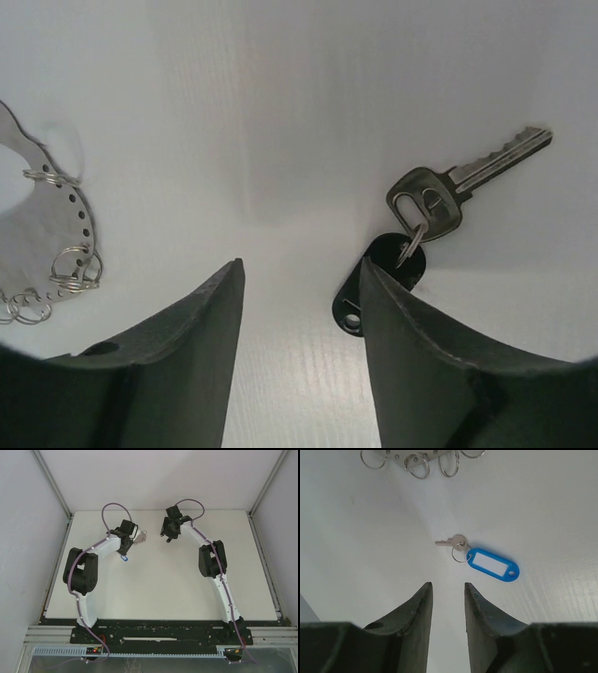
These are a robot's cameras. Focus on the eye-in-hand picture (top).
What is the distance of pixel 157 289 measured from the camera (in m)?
0.197

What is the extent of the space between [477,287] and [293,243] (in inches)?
2.77

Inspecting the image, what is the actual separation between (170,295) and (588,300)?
0.171 metres

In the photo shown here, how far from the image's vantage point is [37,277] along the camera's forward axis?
22.4 cm

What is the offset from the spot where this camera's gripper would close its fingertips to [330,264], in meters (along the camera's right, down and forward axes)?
(0.012, -0.001, 0.010)

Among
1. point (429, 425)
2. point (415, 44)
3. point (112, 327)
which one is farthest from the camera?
point (112, 327)

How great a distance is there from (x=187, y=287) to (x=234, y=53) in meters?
0.106

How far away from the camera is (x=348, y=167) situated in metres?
0.145

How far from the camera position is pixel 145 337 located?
80mm

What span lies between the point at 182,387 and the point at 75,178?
155mm

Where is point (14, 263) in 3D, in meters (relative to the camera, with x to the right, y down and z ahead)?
(-0.160, 0.022, 0.227)

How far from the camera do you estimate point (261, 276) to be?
0.567 feet

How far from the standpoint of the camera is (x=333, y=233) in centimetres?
15.5

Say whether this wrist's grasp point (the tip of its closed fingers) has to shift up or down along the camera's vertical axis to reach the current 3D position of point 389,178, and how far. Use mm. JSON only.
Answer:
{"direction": "up", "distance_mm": 33}

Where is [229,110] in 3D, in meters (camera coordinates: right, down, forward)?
(-0.026, -0.043, 0.153)

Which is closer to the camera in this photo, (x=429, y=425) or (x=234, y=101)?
(x=429, y=425)

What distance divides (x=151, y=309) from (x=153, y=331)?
0.130 metres

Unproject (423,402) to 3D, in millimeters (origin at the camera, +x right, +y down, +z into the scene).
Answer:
(22, 31, 70)

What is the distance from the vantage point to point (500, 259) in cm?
13.7

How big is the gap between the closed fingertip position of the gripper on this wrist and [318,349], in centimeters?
4.6

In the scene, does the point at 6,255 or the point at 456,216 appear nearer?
the point at 456,216

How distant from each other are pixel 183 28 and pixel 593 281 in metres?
0.168

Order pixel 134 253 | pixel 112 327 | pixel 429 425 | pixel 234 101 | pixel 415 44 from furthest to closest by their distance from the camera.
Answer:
pixel 112 327 > pixel 134 253 > pixel 234 101 > pixel 415 44 > pixel 429 425

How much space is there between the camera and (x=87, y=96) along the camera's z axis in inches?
6.85

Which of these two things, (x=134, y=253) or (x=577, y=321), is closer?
(x=577, y=321)

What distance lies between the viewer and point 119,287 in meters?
0.206

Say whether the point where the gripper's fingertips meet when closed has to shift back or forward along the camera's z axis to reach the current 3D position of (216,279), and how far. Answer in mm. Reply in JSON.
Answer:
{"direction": "back", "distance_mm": 27}
